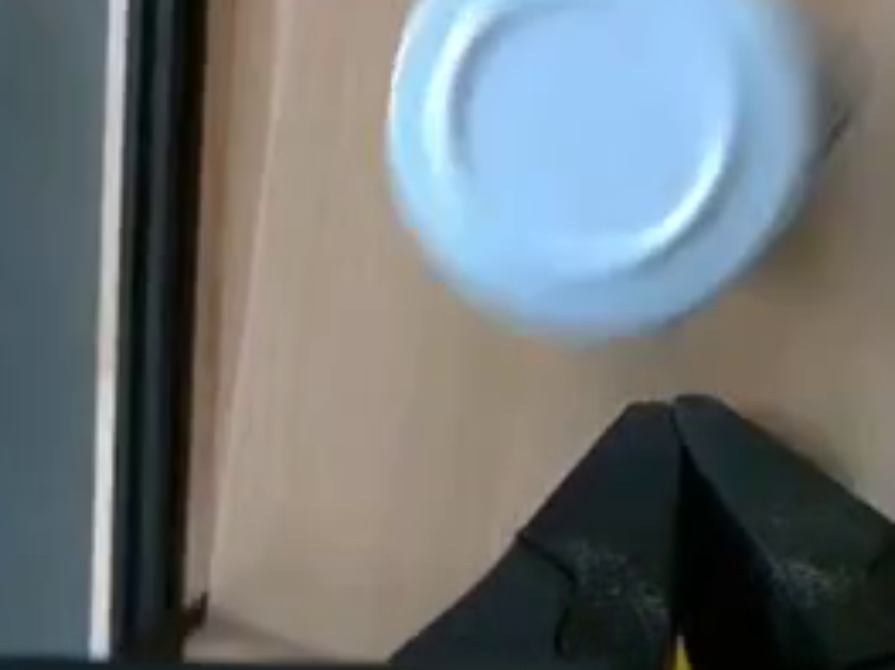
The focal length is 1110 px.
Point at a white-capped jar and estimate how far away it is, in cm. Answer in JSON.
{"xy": [607, 117], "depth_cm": 10.9}
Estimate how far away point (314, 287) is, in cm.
23.9
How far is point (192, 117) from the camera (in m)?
0.407
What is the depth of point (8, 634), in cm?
146.0
